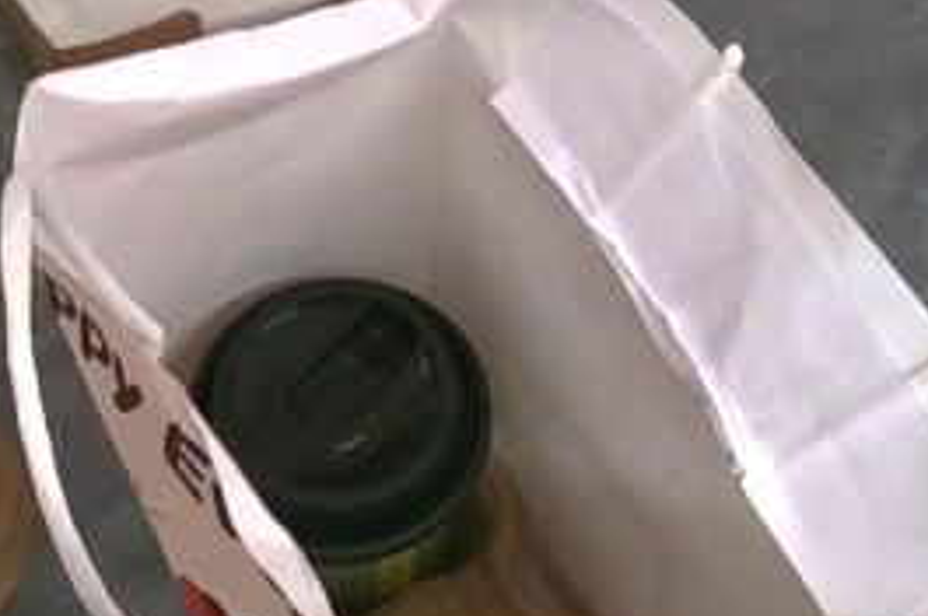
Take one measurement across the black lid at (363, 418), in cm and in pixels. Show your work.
True size ≈ 8.3 cm
Edges: (274, 293), (437, 521)
Size in the image = √((437 − 274)² + (521 − 293)²) = 280 px
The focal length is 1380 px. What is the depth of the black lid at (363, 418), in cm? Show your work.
Depth = focal length × true size / size in the image = 1380 × 8.3 / 280 = 40.9 cm
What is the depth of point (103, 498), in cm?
52.1
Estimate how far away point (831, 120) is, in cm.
59.8
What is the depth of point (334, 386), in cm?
39.7
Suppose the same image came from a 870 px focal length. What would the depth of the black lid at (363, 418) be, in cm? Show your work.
Depth = focal length × true size / size in the image = 870 × 8.3 / 280 = 25.8 cm
